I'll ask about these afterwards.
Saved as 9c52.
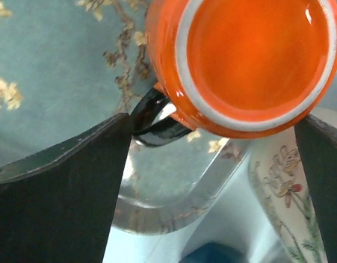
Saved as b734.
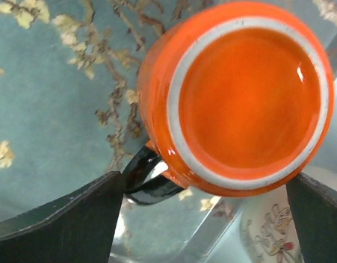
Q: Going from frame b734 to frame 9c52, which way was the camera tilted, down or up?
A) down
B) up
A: A)
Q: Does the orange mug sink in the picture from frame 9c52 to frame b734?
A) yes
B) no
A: A)
